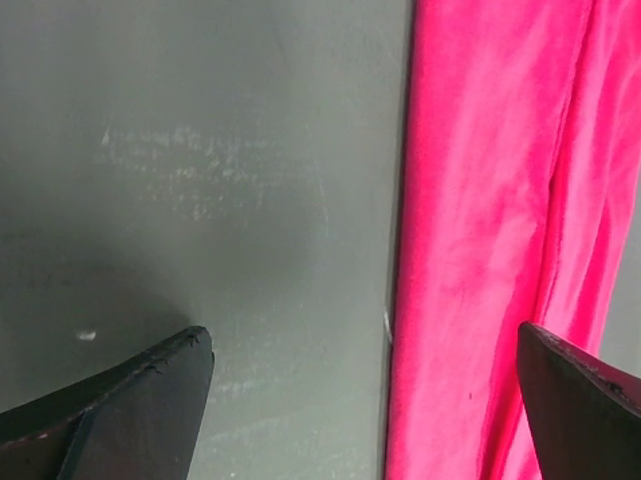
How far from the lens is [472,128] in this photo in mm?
209

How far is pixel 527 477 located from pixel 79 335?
25.9 cm

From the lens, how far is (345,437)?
0.203 metres

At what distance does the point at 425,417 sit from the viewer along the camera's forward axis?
0.224m

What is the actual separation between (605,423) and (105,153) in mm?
124

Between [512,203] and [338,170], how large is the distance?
0.102m

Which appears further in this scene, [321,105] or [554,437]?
[321,105]

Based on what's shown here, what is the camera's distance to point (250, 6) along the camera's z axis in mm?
149

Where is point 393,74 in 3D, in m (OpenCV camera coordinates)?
(0.026, -0.058, 0.186)

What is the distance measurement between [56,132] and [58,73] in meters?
0.013

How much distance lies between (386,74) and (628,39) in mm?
174

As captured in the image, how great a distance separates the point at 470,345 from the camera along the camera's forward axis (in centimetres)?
23.7

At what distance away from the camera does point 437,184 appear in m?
0.201

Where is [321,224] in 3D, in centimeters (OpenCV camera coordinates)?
(0.0, -0.5, 17.8)

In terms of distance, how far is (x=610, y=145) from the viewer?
275 mm

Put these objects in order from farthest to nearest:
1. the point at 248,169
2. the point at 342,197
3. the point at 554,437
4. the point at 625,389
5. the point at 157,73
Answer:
the point at 342,197 > the point at 248,169 > the point at 157,73 > the point at 554,437 > the point at 625,389

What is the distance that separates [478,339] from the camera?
24.1cm

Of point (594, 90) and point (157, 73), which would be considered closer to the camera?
point (157, 73)

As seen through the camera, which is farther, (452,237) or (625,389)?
(452,237)

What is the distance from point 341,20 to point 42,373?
0.132 meters

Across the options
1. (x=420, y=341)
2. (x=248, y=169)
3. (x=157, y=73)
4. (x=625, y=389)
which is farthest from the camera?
(x=420, y=341)

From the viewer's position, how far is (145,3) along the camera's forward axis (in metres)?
0.132

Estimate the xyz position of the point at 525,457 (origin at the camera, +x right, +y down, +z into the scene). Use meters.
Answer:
(0.113, 0.121, 0.275)
